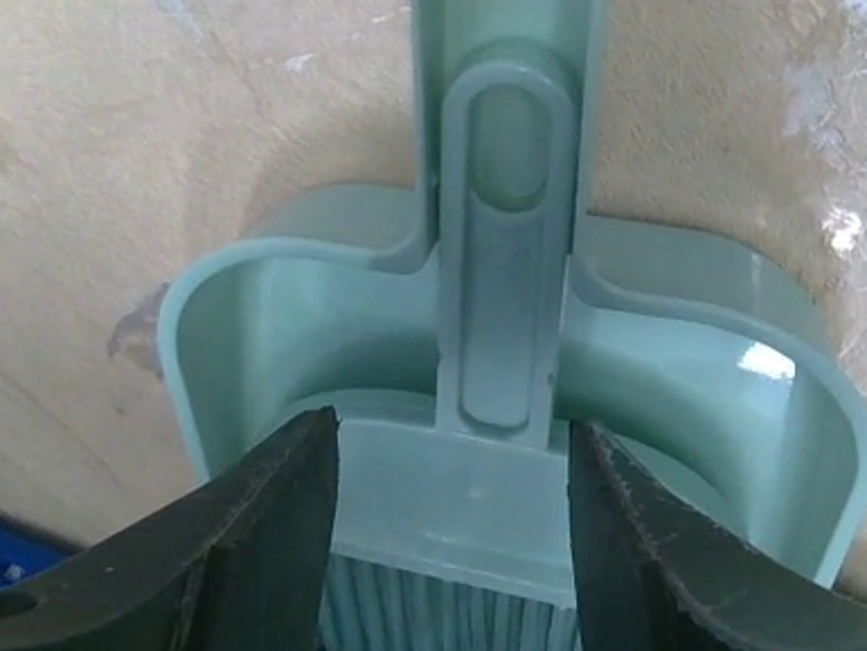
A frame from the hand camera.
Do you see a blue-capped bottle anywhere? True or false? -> false
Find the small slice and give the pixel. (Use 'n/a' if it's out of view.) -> n/a
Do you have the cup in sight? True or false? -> false
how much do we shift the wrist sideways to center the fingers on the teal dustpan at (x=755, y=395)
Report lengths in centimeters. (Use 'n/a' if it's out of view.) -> right: 6.1
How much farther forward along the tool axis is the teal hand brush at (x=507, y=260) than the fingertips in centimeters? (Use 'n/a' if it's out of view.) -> 2.1
